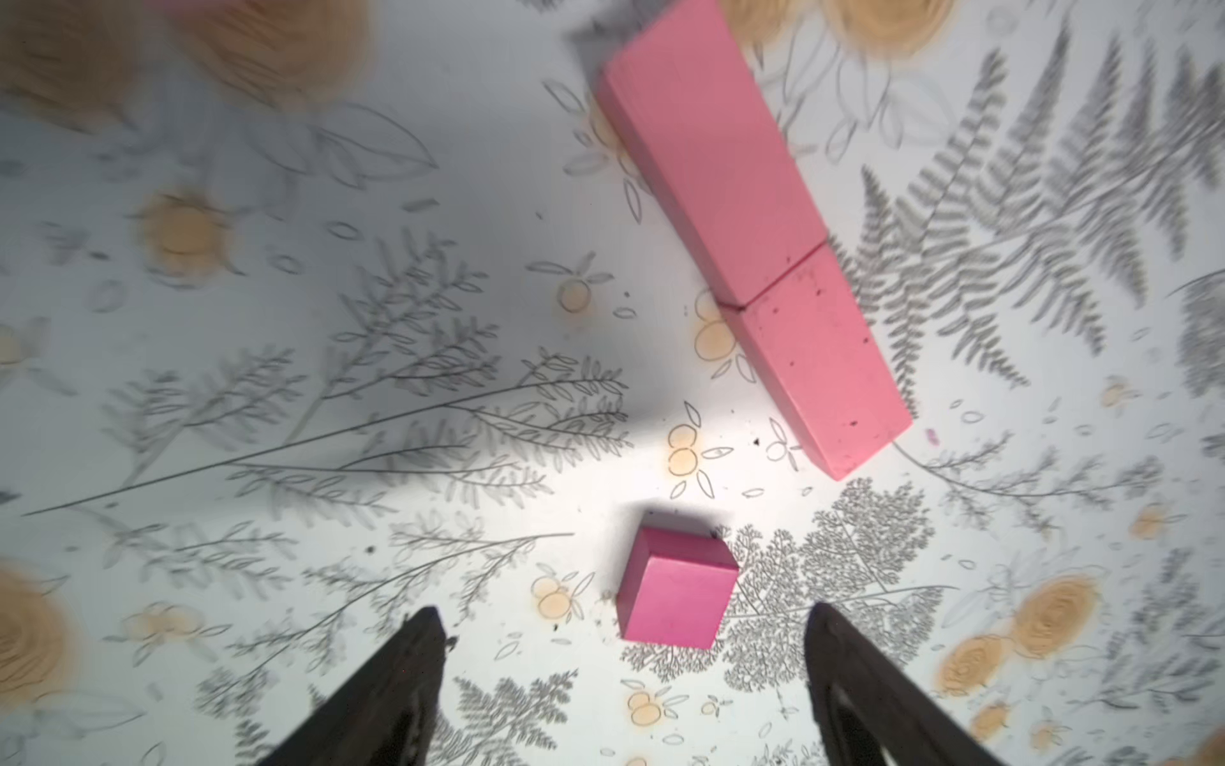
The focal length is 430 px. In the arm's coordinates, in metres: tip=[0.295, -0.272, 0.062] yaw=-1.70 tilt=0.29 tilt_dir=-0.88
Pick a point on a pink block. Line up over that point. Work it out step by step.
Pink block: pixel (678, 581)
Where the gripper would land: (591, 517)
Error right in the picture ≈ 0.024 m
Error up in the picture ≈ -0.015 m
Picture right, in the arm's axes = (cos(yaw), sin(yaw)) = (cos(-1.70), sin(-1.70)) = (-0.129, -0.992)
Picture up, in the arm's axes = (-sin(yaw), cos(yaw)) = (0.992, -0.129)
Move = error right * picture right + error up * picture up = 0.024 * (-0.129, -0.992) + (-0.015) * (0.992, -0.129) = (-0.018, -0.022) m
New position = tip + move = (0.295, -0.272) + (-0.018, -0.022) = (0.277, -0.294) m
Length of the move = sqrt((-0.018)^2 + (-0.022)^2) = 0.028 m
Lined up before the move (within 0.02 m)? 0.028 >= 0.02, so no
